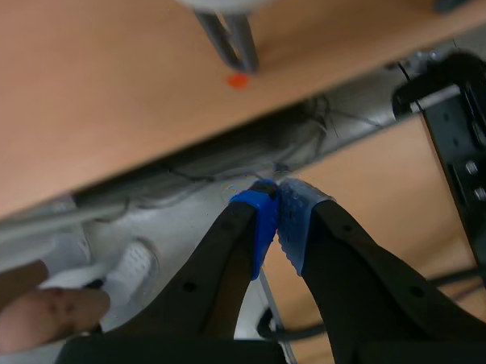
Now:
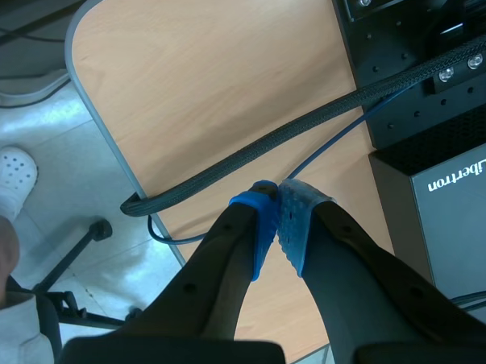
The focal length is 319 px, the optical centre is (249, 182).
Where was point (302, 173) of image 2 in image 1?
hidden
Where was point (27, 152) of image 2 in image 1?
[147, 246]
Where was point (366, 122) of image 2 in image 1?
[483, 289]
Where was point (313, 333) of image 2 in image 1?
out of view
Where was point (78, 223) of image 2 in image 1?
hidden
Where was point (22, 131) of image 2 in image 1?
[149, 228]
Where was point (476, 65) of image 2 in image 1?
out of view
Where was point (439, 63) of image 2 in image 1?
out of view
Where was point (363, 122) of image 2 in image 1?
[481, 289]
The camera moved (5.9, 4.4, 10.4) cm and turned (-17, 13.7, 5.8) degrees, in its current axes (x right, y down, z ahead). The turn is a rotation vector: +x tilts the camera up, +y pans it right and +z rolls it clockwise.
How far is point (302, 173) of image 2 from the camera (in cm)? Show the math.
Same point in image 1: hidden, so can't triangulate
Estimated depth: about 34.1 cm
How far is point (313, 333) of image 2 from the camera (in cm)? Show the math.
Same point in image 1: out of view, so can't triangulate
Estimated depth: about 42.5 cm
